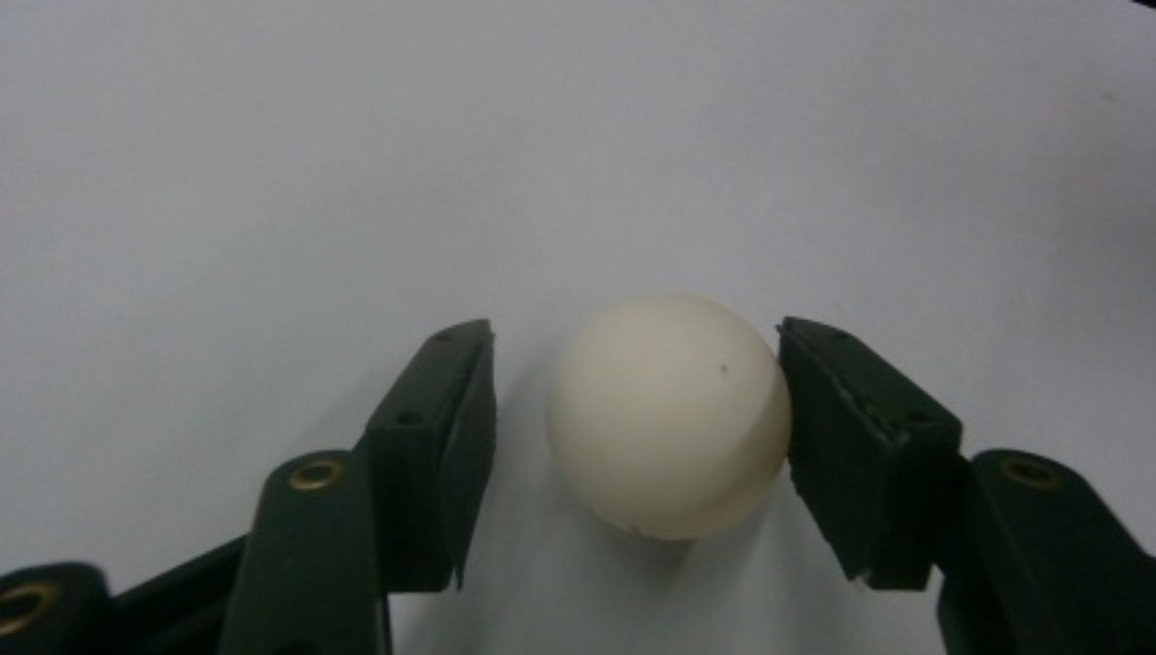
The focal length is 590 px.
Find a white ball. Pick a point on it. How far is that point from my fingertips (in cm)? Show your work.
Where the fingertips would meet: at (628, 367), depth ~ 11.4 cm
White ball: at (669, 416), depth ~ 8.5 cm
Ahead = object depth - fingertip depth = 8.5 - 11.4 = -2.9 cm
Right of the fingertips ~ 0.3 cm
Down from the fingertips ~ 0.5 cm
Straight-line distance = sqrt(ahead**2 + right**2 + down**2) = sqrt((-2.9)**2 + 0.3**2 + 0.5**2) = 3.0 cm
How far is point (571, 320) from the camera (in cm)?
13.5
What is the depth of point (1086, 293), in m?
0.16
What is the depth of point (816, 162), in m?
0.18
